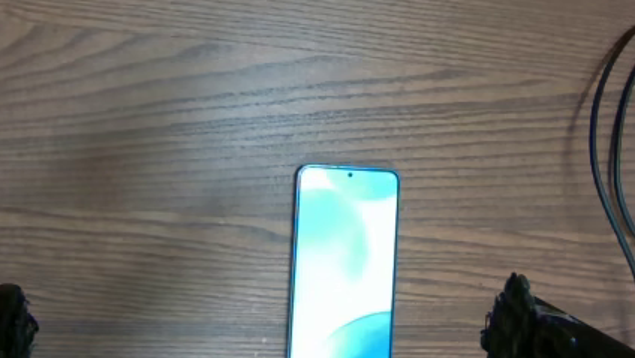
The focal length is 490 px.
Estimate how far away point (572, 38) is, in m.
0.388
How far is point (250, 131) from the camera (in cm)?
34.2
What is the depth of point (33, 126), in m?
0.318
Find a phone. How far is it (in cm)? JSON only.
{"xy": [348, 195], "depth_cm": 34.4}
